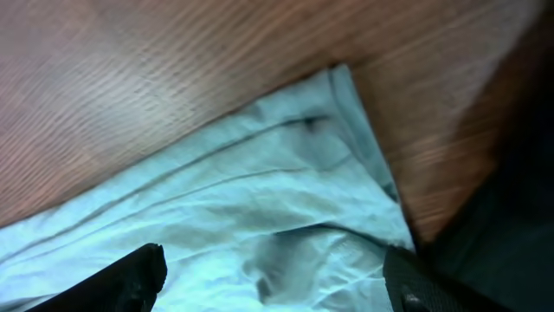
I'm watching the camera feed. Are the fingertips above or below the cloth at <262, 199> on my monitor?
Below.

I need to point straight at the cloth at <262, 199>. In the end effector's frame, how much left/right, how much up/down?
Left 0.7 centimeters, down 2.2 centimeters.

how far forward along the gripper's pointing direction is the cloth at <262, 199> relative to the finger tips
About 6.8 centimeters.

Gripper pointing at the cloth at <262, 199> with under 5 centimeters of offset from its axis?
yes

